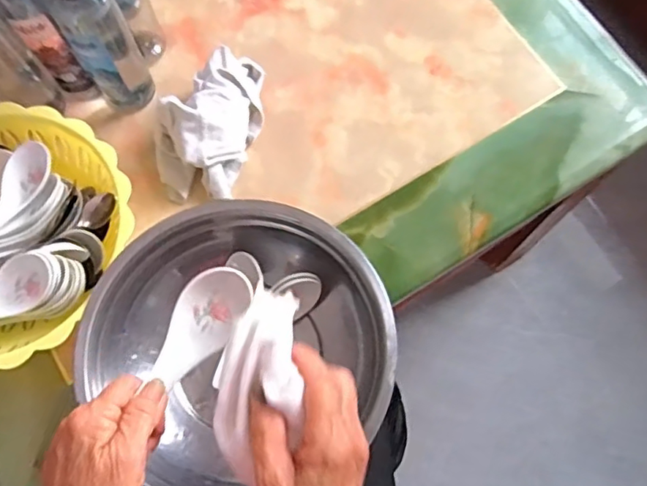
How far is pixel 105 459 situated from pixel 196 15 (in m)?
0.514

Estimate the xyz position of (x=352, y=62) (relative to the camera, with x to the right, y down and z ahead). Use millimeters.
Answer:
(33, -200, 639)

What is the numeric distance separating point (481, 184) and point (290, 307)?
1.008 ft

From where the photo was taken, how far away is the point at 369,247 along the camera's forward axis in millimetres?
577

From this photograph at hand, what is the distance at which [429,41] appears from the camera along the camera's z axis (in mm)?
649

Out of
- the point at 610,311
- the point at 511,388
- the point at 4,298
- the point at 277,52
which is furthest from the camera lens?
the point at 610,311

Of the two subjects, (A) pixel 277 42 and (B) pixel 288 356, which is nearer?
(B) pixel 288 356

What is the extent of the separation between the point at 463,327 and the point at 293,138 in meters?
0.559

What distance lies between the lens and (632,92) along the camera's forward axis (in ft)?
2.055

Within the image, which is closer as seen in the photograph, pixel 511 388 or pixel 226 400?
pixel 226 400

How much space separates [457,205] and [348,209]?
0.371 feet

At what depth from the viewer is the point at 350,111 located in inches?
24.40

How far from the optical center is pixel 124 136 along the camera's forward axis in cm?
61.4

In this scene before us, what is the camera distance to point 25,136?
22.84 inches

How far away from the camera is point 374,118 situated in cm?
61.7

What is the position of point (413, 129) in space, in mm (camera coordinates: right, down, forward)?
(98, -122, 614)

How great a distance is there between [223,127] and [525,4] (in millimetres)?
381

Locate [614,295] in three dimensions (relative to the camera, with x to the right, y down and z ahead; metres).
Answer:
(0.561, 0.101, 1.072)

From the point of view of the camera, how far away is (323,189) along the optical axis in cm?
60.1

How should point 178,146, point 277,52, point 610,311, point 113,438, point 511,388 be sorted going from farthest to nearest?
point 610,311, point 511,388, point 277,52, point 178,146, point 113,438

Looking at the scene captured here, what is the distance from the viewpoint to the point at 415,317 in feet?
3.565

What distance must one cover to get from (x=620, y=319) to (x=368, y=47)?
0.775m

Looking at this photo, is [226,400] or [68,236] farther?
[68,236]
